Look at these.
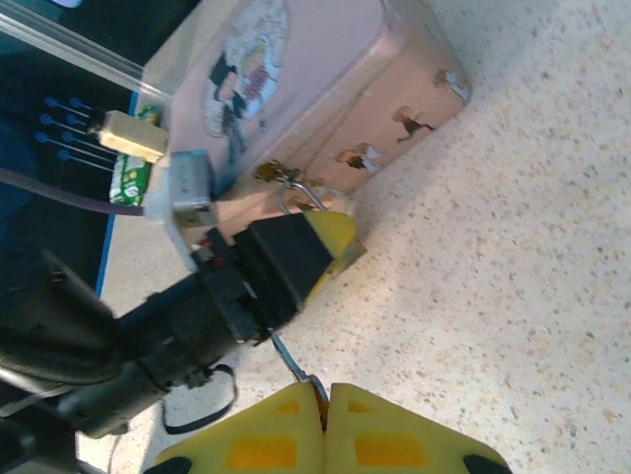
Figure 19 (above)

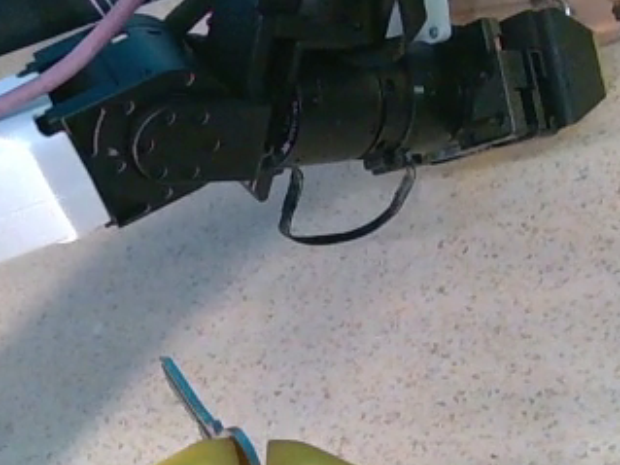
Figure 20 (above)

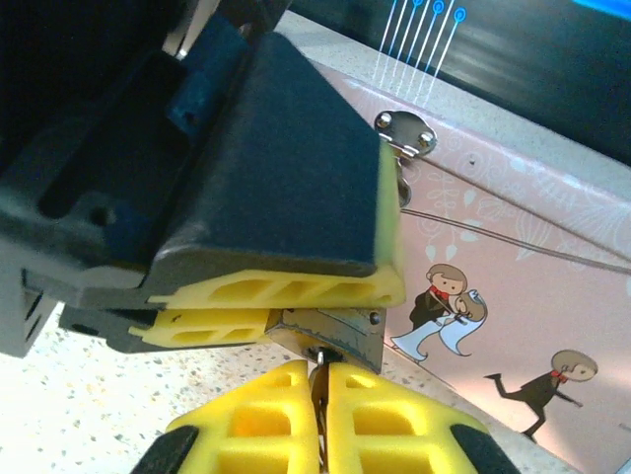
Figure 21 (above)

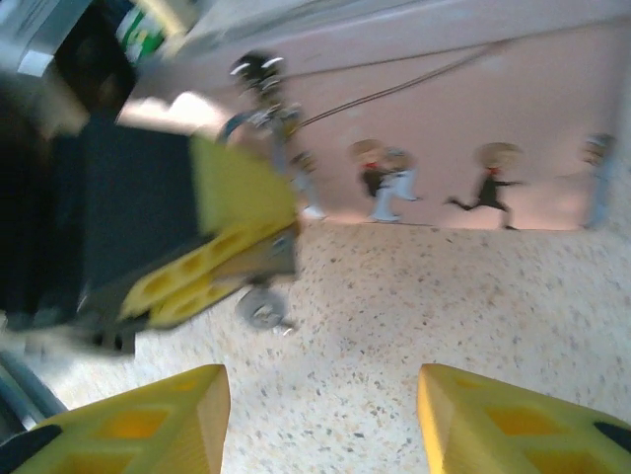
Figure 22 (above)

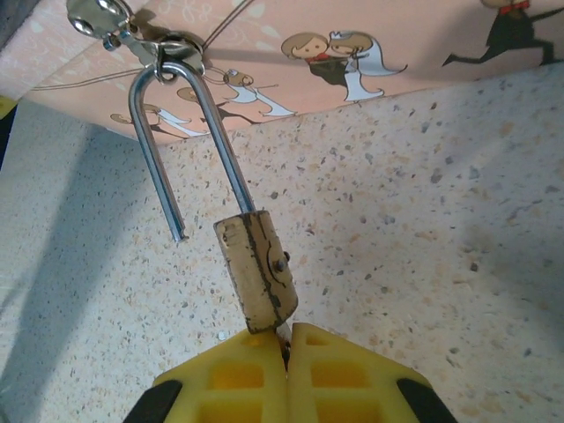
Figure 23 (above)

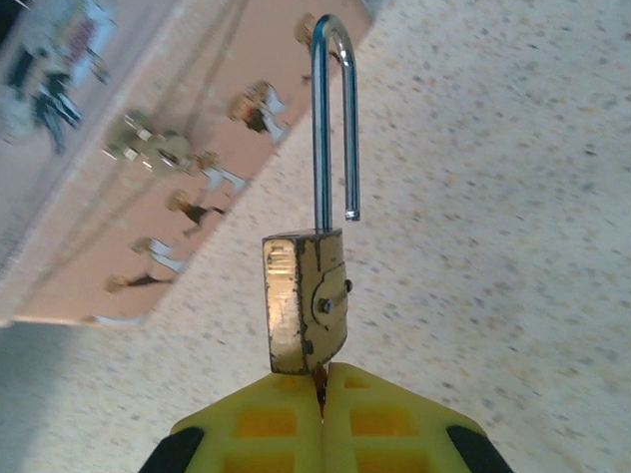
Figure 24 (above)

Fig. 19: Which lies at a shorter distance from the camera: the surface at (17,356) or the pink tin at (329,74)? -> the surface at (17,356)
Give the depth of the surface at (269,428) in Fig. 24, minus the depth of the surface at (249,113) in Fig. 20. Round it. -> -0.22 metres
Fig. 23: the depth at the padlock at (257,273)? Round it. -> 0.08 metres
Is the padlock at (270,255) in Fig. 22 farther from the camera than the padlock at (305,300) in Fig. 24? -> yes
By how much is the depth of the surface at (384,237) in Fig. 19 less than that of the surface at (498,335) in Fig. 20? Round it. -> 0.10 metres
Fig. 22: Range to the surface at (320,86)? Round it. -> 0.15 metres
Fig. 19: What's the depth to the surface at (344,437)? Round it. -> 0.07 metres
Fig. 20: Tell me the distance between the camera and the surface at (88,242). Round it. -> 0.61 metres
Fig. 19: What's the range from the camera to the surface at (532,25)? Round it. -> 0.26 metres
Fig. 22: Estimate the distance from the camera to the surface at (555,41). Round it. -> 0.11 metres
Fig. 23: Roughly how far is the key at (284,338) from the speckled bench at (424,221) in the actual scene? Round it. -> 0.05 metres
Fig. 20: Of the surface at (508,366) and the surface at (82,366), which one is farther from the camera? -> the surface at (82,366)
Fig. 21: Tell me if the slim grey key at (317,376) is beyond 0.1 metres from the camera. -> no
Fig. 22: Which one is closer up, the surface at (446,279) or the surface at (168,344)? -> the surface at (446,279)
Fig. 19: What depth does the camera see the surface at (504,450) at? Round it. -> 0.21 metres
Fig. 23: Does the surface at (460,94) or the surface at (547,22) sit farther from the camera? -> the surface at (460,94)
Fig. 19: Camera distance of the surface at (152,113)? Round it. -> 0.71 metres
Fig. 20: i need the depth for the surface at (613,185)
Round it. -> 0.43 metres
